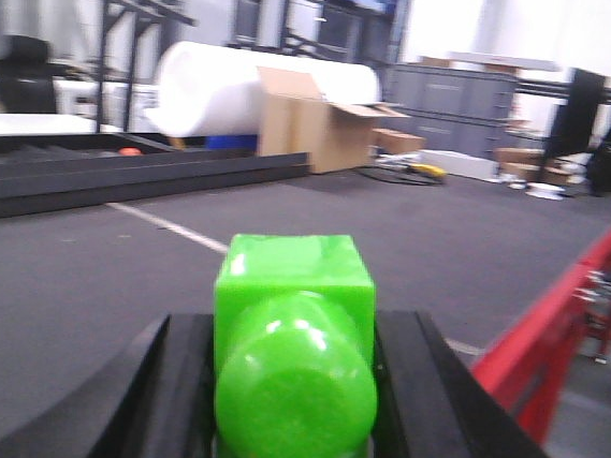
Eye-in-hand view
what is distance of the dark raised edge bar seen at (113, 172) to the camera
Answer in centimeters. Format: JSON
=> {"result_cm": 121.7}
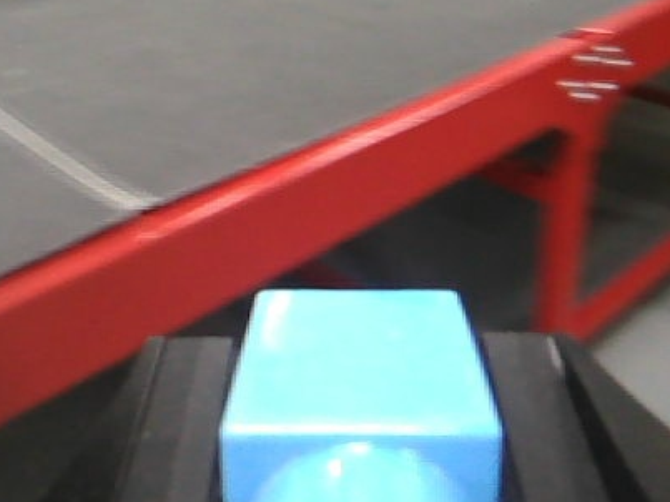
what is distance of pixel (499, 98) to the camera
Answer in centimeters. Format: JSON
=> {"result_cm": 92.7}
